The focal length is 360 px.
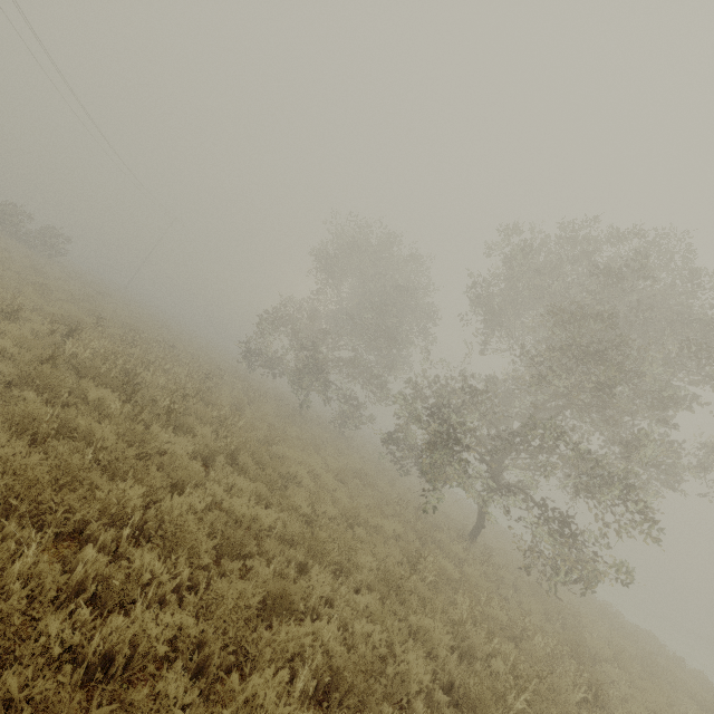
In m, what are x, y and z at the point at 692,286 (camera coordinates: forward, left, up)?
(12.32, -11.57, 2.44)

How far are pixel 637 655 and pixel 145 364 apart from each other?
18.7 m

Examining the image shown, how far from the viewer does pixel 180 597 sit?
156 inches

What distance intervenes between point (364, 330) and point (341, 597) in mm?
18872

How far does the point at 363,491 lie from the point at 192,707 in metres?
10.2

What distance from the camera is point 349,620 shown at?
492cm

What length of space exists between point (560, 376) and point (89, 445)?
11471 mm

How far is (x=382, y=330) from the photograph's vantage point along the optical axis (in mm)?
21328

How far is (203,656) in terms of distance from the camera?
3.27m

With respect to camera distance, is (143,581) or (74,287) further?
(74,287)

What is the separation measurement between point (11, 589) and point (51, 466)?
187 cm

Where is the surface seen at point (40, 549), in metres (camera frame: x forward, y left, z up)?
(3.11, 2.76, -1.68)

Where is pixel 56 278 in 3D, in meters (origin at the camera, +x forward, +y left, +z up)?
(19.02, 16.01, 4.19)

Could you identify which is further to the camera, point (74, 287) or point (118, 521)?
point (74, 287)

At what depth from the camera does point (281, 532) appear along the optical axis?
6.54 meters

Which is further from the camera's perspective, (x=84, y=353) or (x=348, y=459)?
(x=348, y=459)

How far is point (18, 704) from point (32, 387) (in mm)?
5766

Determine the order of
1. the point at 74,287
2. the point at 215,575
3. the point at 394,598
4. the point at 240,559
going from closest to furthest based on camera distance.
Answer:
the point at 215,575, the point at 240,559, the point at 394,598, the point at 74,287

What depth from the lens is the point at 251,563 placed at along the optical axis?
4.96 meters

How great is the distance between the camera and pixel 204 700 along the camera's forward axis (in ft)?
10.1

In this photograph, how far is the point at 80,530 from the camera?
13.9 ft

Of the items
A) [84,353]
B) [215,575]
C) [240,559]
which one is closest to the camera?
[215,575]

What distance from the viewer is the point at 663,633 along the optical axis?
2722 cm
